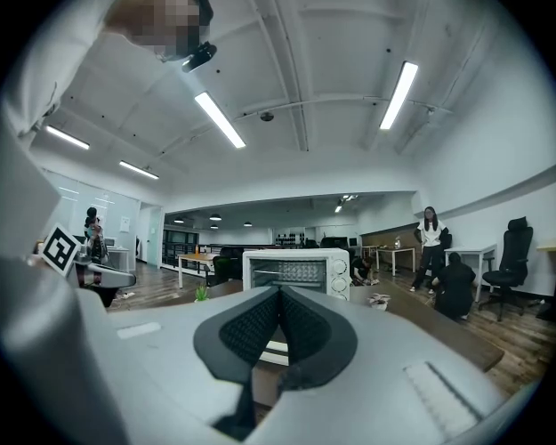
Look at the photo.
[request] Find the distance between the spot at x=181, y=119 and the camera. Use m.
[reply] Around 2.107 metres.
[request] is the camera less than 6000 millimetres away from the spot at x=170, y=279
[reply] Yes.
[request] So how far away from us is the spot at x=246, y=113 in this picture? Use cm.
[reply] I'd estimate 220.9 centimetres.
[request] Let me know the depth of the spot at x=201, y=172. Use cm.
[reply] Estimated at 386.8 centimetres.
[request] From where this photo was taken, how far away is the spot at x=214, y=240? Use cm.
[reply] Around 490.0 centimetres.
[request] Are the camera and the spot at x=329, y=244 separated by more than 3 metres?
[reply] No.
